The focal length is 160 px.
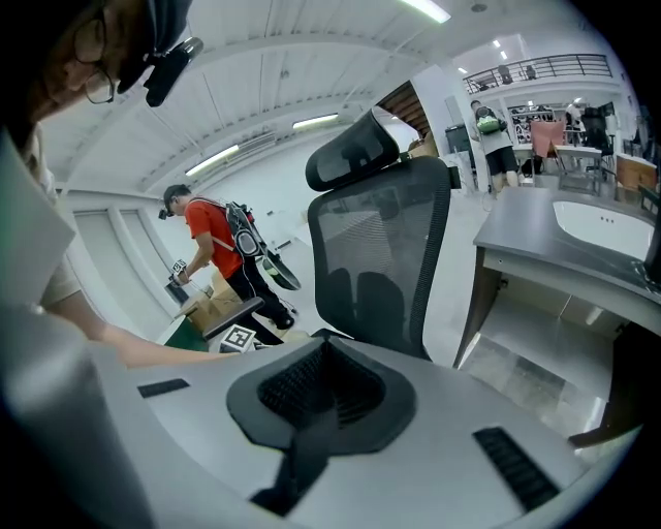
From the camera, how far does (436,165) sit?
0.262m

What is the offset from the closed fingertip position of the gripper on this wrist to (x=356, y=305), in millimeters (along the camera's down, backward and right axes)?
(94, -399, 94)

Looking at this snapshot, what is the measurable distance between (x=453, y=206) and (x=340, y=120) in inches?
160.15

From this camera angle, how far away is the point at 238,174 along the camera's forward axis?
349.6 cm

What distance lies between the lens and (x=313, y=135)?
3708 millimetres

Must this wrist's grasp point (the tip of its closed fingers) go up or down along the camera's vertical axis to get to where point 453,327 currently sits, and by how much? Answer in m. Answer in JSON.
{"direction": "down", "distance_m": 0.369}

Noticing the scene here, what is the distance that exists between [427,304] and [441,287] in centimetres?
105.5

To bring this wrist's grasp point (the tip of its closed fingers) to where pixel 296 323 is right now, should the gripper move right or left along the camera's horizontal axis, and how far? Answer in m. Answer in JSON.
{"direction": "left", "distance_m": 0.354}

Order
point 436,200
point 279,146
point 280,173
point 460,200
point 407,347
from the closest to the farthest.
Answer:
point 436,200
point 407,347
point 460,200
point 279,146
point 280,173

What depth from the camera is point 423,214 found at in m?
0.314

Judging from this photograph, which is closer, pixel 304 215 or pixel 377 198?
pixel 377 198

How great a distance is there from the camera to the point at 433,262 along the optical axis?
0.307 metres

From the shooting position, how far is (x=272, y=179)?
3.893 m

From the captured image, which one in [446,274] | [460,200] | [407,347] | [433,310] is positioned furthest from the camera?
[460,200]

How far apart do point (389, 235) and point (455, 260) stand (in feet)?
4.466

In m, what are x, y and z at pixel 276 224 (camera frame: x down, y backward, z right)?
(-1.060, -4.317, -1.572)

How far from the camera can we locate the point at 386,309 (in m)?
0.418

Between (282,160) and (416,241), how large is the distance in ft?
15.513

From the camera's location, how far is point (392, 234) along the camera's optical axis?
1.266 feet

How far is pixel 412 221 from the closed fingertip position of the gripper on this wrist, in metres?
0.341

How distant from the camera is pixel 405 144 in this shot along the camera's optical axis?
15.888ft

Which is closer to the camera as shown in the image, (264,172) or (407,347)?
(407,347)

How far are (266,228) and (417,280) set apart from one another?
4.517 m

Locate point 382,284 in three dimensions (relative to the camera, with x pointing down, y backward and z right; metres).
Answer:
(0.066, -0.425, 0.146)

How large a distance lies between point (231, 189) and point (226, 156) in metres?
0.942

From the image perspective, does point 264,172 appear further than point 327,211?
Yes

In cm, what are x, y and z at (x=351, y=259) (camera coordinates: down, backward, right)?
(-0.5, -50.8, 6.9)
